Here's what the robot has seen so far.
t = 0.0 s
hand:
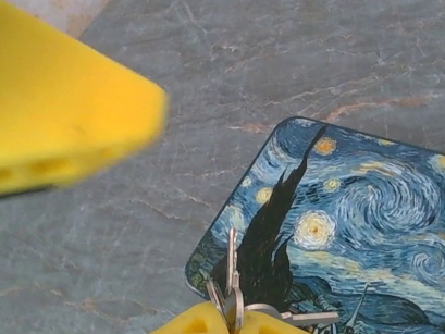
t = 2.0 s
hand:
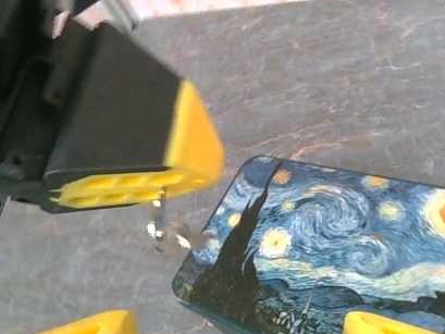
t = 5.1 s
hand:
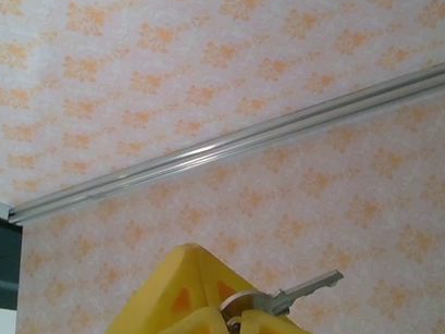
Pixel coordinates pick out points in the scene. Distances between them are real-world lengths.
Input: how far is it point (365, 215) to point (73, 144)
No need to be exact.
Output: 529mm
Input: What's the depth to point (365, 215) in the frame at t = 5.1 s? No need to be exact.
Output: 685mm
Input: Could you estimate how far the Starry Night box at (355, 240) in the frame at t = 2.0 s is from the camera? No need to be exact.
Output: 257mm
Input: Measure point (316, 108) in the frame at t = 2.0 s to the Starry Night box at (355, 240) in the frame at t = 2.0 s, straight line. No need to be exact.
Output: 228mm
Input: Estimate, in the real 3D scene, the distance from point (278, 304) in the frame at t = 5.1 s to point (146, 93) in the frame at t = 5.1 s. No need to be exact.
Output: 613mm
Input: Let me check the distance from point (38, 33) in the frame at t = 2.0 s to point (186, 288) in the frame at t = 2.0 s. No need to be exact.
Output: 202mm
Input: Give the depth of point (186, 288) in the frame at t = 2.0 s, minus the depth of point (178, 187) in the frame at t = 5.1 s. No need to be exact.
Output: -557mm
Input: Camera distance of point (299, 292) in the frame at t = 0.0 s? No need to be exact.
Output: 212mm
